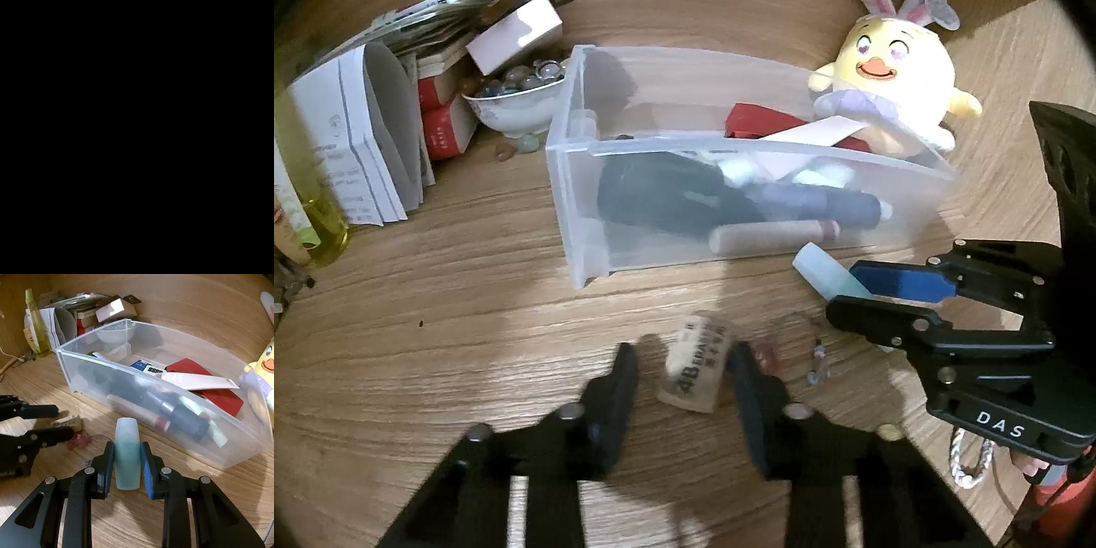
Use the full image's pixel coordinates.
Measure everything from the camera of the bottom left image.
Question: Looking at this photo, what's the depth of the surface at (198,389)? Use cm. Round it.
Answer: 15 centimetres

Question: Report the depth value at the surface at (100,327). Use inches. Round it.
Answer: 7 inches

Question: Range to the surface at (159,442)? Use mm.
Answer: 145 millimetres

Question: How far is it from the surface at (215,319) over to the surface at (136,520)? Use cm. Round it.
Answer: 37 centimetres

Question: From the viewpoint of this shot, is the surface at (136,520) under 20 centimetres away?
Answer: yes

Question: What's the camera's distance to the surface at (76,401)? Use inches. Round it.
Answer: 7 inches

